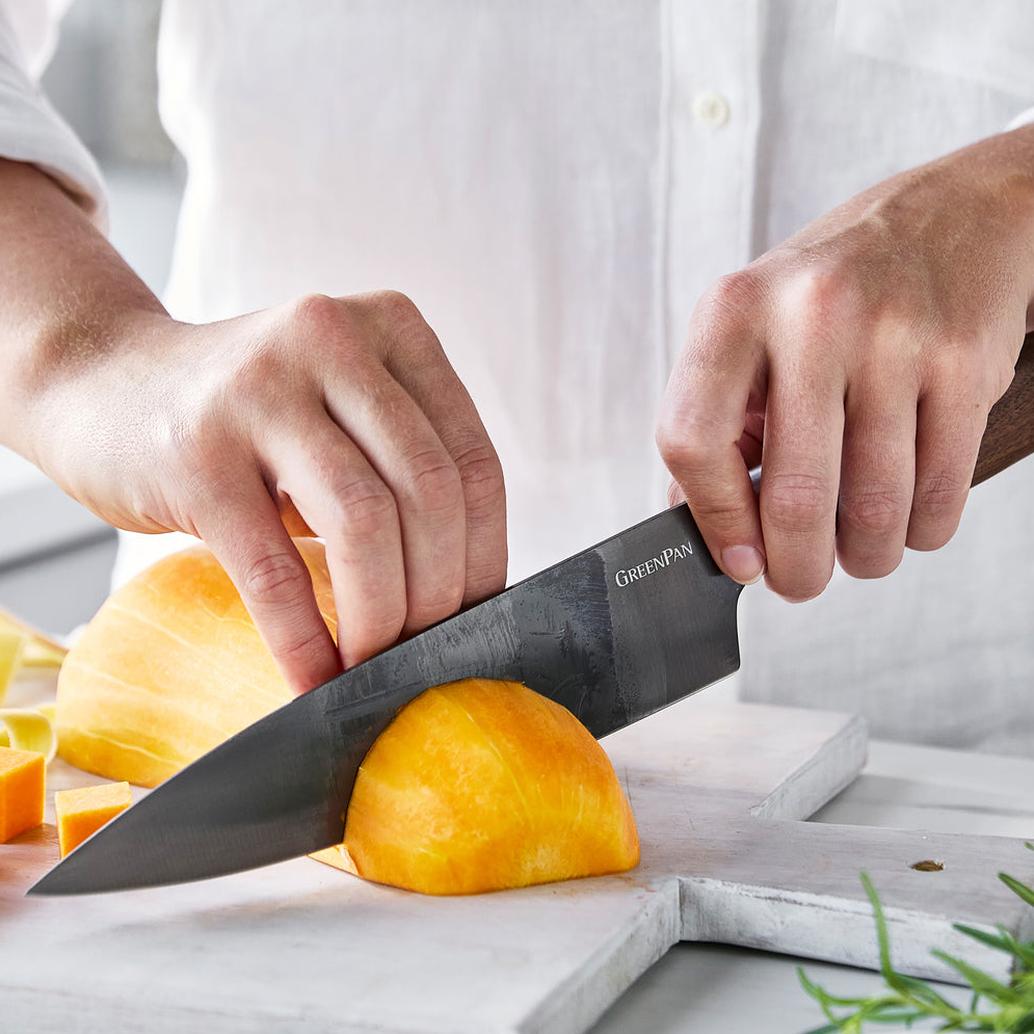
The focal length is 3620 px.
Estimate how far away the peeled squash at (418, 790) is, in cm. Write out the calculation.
Opposite edges: (80, 635), (639, 852)
True span ≈ 15.3 cm
Apparent span = √((639 - 80)² + (852 - 635)²) = 600 px
Distance from the camera = focal length × true span / apparent span = 3620 × 15.3 / 600 = 92.3 cm
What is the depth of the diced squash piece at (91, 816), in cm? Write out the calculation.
Opposite edges: (54, 801), (132, 801)
True span ≈ 2.0 cm
Apparent span = 132 - 54 = 78 px
Distance from the camera = focal length × true span / apparent span = 3620 × 2.0 / 78 = 92.8 cm
